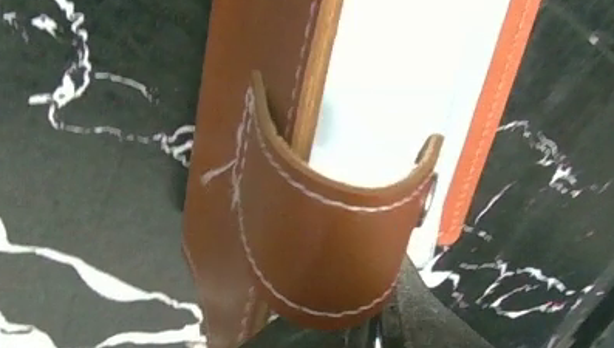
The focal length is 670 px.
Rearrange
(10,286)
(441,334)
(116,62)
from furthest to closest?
(10,286) → (116,62) → (441,334)

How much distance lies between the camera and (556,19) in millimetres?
187

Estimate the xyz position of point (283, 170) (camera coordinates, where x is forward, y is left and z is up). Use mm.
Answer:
(97, 3, 0)

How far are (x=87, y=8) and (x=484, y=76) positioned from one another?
0.340 ft

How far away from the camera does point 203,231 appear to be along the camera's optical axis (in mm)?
168

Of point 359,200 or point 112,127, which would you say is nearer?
point 359,200

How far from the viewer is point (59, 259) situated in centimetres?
18.0

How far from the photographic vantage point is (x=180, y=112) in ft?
0.55

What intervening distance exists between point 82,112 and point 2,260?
45mm

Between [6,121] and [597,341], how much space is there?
24.7 centimetres

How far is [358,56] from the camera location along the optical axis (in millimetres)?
163

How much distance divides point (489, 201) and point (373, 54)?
7.7 centimetres

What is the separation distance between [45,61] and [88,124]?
18 mm

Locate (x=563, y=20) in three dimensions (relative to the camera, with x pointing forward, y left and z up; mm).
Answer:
(188, -75, 45)

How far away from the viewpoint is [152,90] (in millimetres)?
164

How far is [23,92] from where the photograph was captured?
0.16 m

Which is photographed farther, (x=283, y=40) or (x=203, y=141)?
(x=203, y=141)

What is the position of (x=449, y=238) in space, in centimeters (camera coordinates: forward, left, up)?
(21.7, -4.7, -2.1)

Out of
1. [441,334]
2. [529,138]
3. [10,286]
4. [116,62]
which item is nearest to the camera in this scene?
[441,334]

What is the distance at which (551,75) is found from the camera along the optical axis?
0.20 m

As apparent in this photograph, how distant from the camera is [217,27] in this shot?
150mm

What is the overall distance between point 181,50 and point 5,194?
0.05 metres
